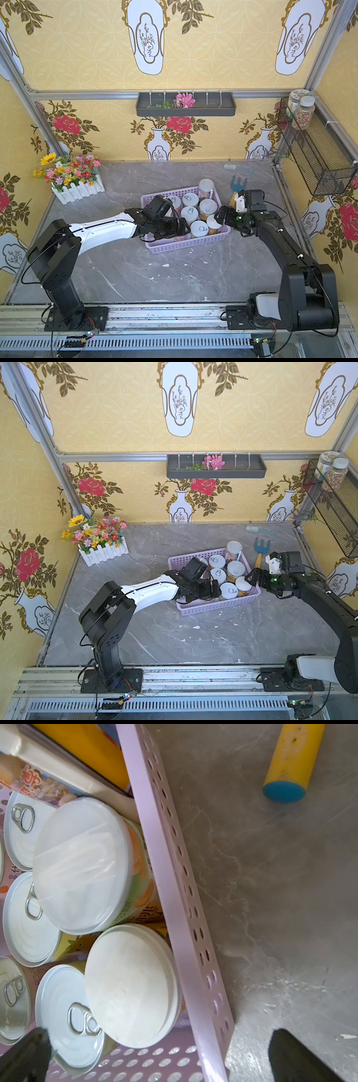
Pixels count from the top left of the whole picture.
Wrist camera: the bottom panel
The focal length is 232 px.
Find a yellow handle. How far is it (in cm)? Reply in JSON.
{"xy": [293, 747], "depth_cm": 14.4}
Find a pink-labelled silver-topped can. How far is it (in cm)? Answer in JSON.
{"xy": [7, 1001], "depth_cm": 22.3}
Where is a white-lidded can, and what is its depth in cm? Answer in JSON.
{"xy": [128, 987], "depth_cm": 13.6}
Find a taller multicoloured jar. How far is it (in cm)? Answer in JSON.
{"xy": [18, 776], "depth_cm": 12.0}
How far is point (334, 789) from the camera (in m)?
0.152
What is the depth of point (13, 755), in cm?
10.4
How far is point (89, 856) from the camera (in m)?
0.134
